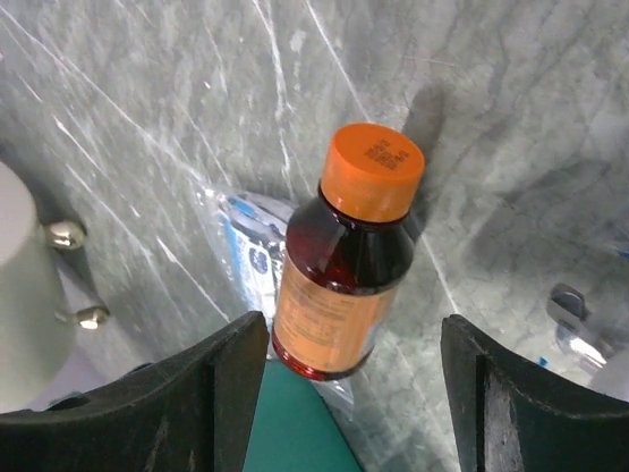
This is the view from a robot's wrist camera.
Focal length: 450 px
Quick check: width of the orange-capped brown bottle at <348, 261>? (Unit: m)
0.042 m
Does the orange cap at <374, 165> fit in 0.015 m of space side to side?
no
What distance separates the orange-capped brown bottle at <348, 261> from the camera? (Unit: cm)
13.8 cm
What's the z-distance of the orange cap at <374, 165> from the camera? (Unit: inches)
4.9 in
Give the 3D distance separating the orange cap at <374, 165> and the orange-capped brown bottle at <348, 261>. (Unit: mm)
31 mm
